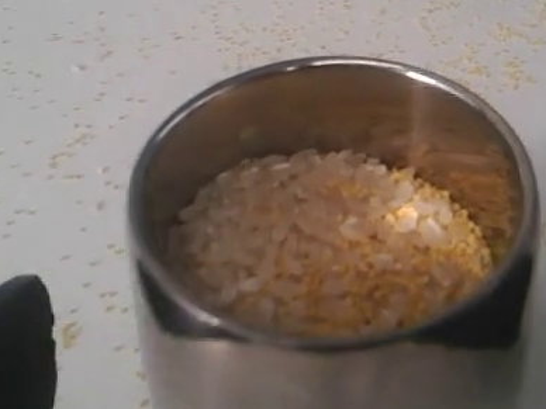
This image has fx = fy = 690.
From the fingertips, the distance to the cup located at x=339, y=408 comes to 2.2 cm.
